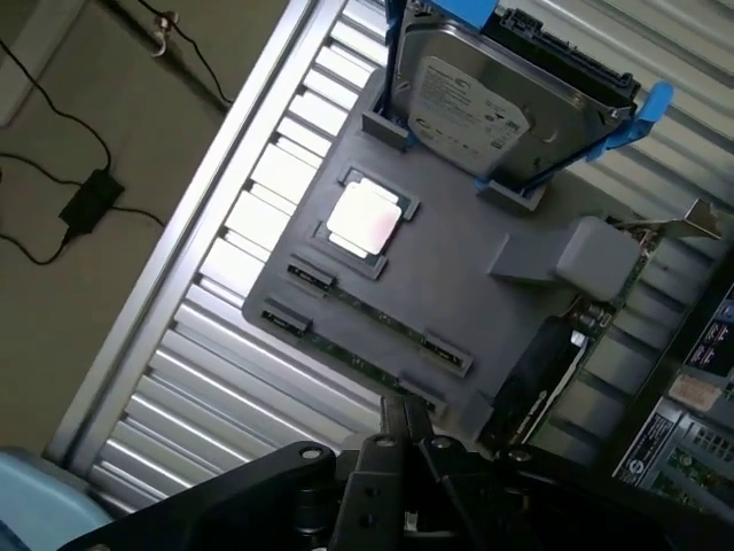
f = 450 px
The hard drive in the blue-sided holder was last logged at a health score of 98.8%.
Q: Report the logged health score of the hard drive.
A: 98.8%
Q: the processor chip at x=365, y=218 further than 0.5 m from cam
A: nope
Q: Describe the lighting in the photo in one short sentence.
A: The light is uneven, with bright glare washing out parts of the shiny surfaces.
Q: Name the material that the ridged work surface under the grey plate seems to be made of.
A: Metal, likely aluminium
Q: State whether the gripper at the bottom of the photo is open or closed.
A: The gripper appears to be closed.
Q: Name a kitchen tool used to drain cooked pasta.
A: A colander
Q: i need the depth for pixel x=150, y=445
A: Roughly 0.341 m from the viewpoint.
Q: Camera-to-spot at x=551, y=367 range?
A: It's 0.256 m away.
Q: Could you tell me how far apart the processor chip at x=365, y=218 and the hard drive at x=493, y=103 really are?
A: Around 0.124 m.
